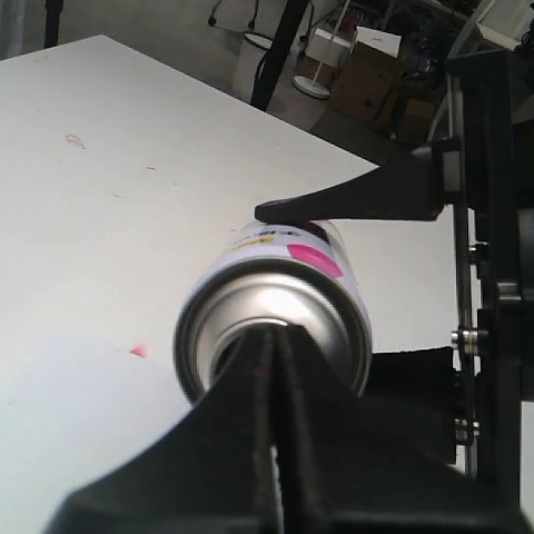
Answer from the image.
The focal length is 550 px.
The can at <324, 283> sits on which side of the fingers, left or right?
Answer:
Right.
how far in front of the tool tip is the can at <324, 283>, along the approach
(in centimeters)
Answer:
2.8 cm.
